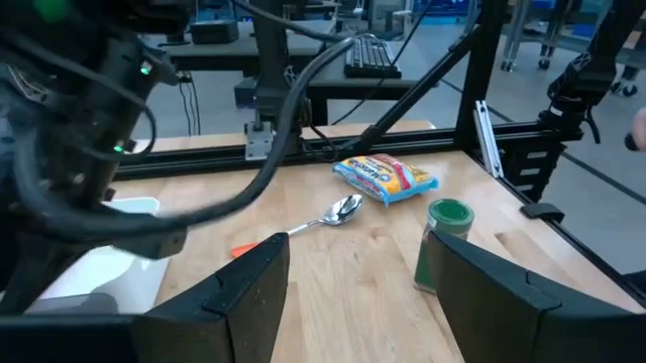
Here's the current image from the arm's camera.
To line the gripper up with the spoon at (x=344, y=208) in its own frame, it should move 0.6 in to the right and 5.6 in down.
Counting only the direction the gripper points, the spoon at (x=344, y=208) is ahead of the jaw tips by 13.5 in.
